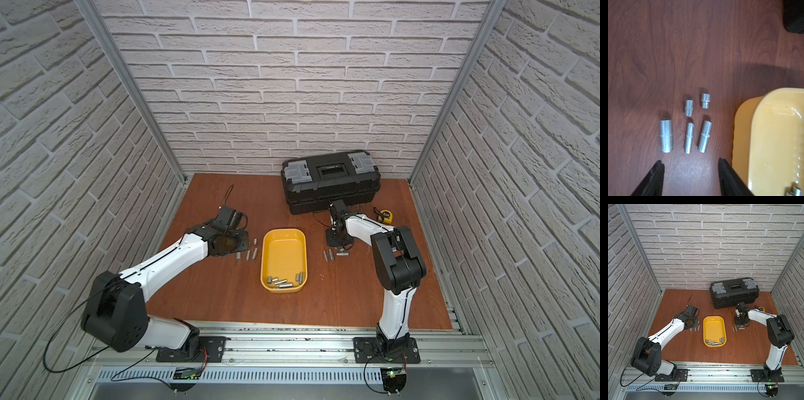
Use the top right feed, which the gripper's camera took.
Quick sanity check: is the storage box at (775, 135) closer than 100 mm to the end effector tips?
No.
